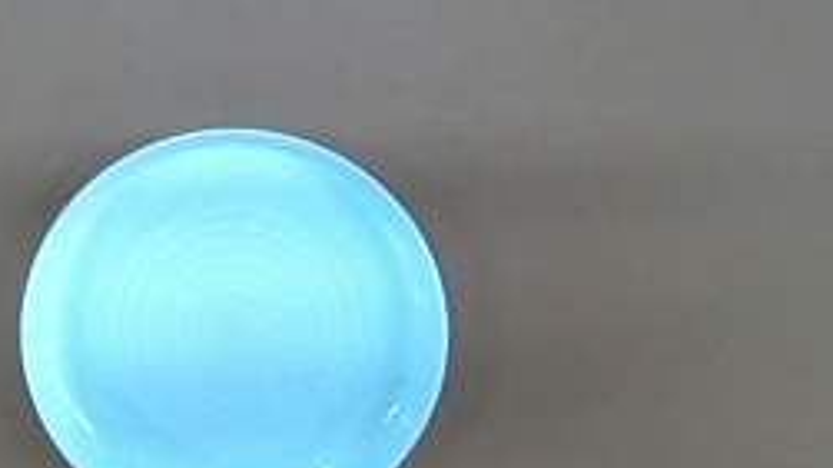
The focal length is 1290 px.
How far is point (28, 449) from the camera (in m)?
0.589
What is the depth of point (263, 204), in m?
0.554
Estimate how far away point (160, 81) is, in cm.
54.5
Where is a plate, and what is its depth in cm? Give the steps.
Pixel: (233, 300)
Edges: (21, 333), (446, 333)
Size in pixels = 446 − 21 = 425 px
Actual size ≈ 18.4 cm
Depth = focal length × actual size ÷ size in pixels = 1290 × 18.4 ÷ 425 = 55.8 cm
